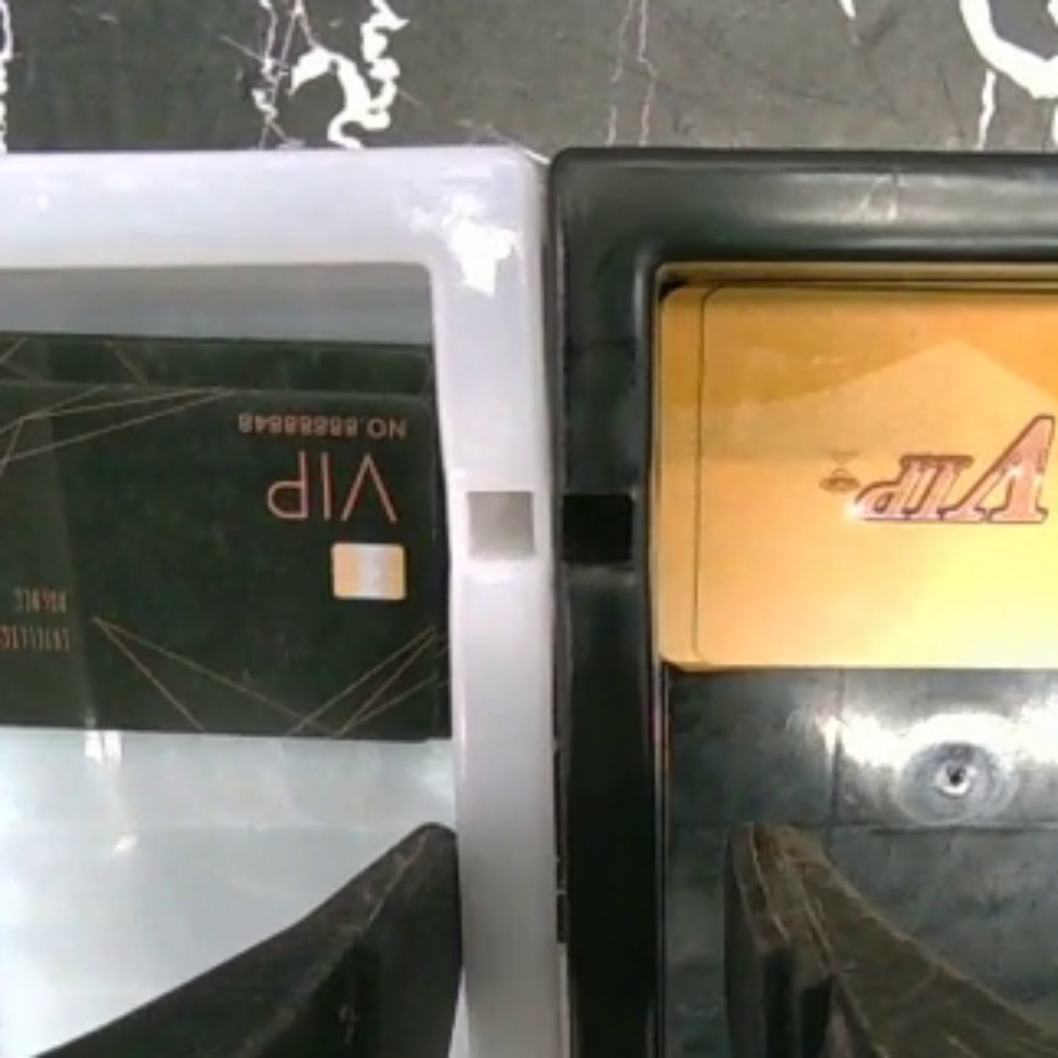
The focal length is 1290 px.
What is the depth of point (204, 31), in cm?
18.3
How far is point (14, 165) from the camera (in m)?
0.120
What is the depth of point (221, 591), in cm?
20.1
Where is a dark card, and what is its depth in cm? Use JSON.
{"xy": [214, 558], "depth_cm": 20.0}
